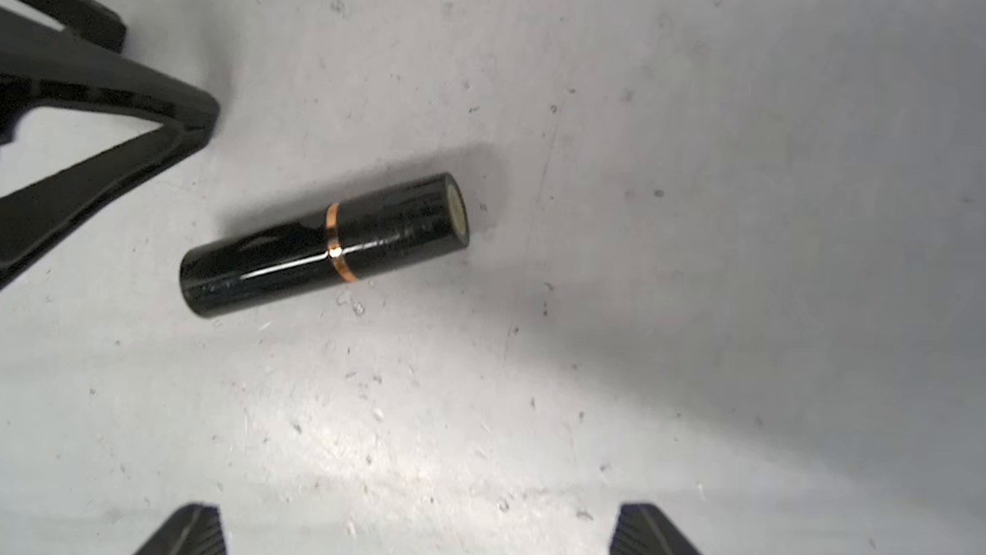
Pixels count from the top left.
How far to the side of the end effector does the glossy black lipstick tube at (x=402, y=225) lie? In mm, please.

left: 4mm

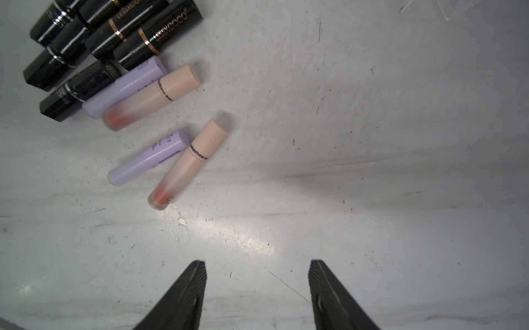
How far to the side of the end effector does the pale pink tube at (x=204, y=145) lie? In mm, please.

left: 48mm

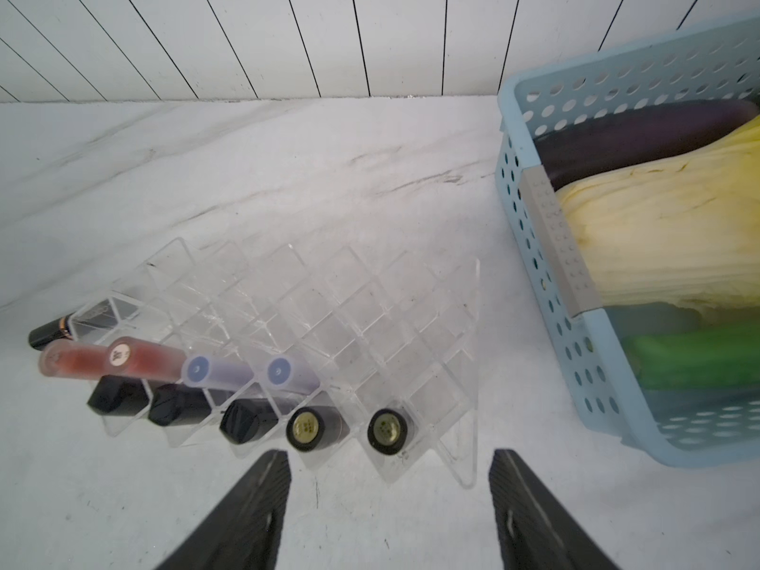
How far to the side of the end effector does the organizer at (x=745, y=58) lie? In mm, please.

right: 236mm

